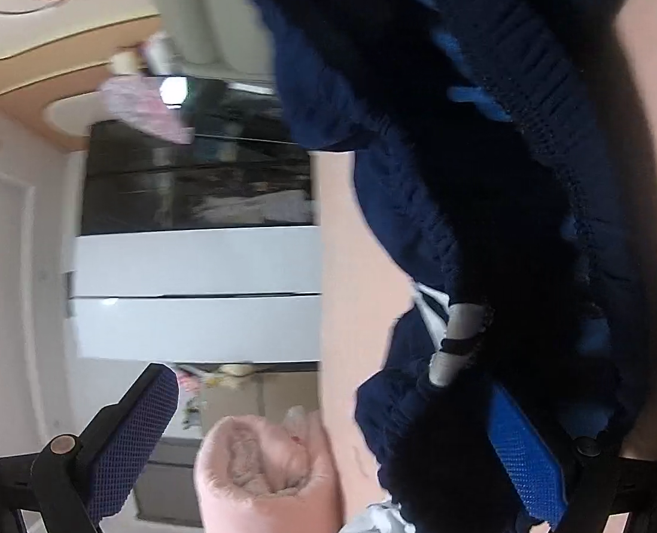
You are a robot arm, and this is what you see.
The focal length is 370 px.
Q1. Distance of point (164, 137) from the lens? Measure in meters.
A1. 1.87 m

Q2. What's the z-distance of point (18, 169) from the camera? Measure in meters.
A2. 1.69 m

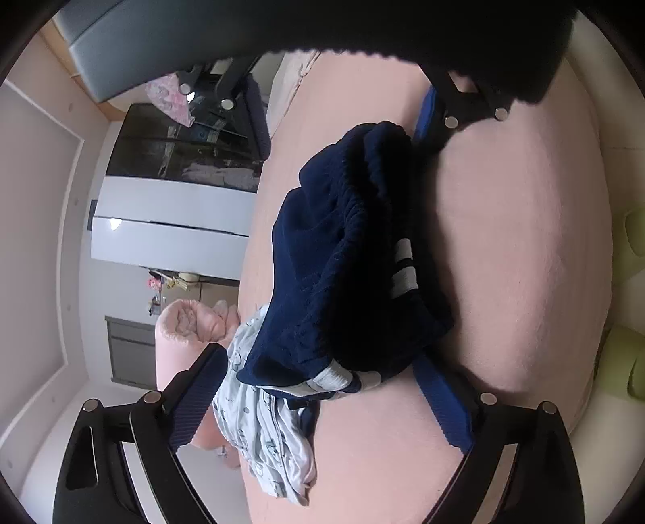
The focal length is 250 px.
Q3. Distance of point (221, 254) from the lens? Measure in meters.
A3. 1.85 m

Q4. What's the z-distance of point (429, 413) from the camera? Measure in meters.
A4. 0.08 m

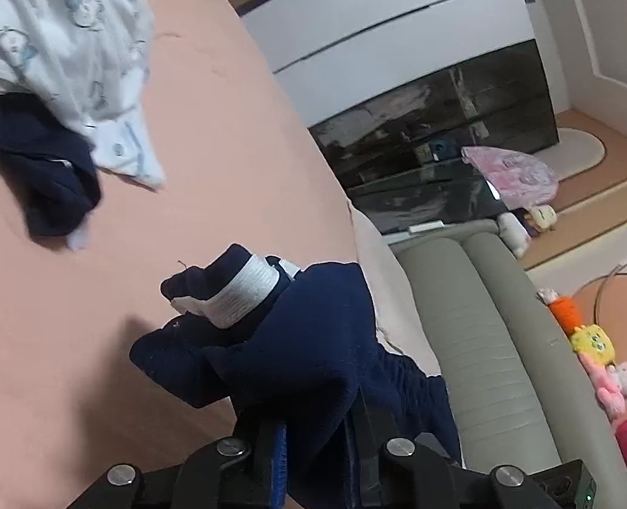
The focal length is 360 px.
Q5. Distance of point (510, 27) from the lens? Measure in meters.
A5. 1.47 m

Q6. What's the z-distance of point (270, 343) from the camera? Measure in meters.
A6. 0.09 m

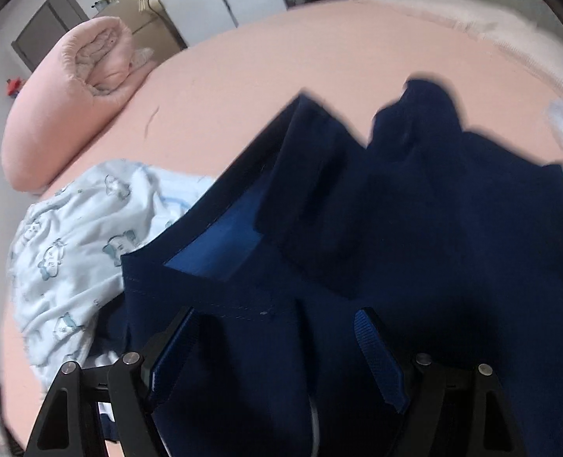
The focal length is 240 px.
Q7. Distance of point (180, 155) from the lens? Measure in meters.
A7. 0.24 m

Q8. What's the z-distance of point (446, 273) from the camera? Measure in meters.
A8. 0.10 m

